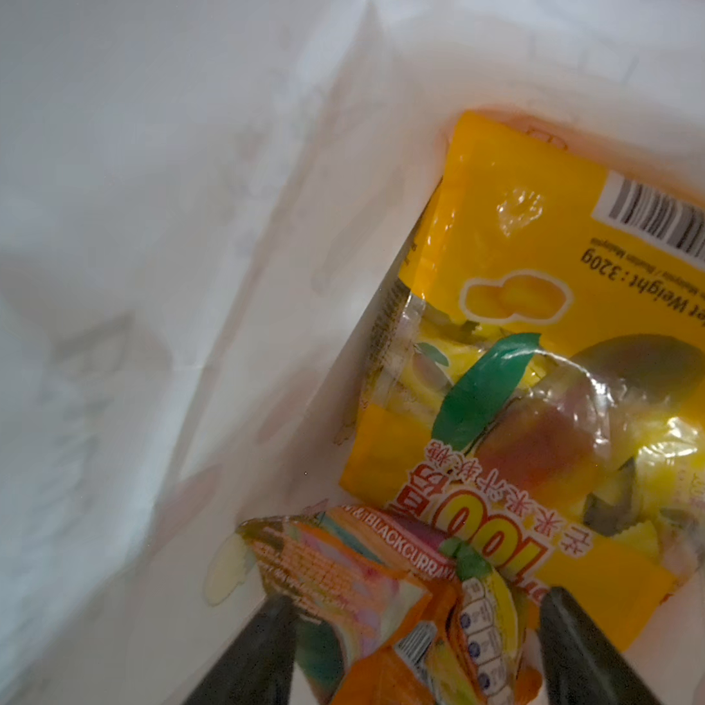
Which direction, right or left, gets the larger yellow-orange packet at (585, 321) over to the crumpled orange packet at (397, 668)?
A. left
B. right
A
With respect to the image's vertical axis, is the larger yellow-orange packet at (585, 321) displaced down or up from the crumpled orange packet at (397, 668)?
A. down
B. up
B
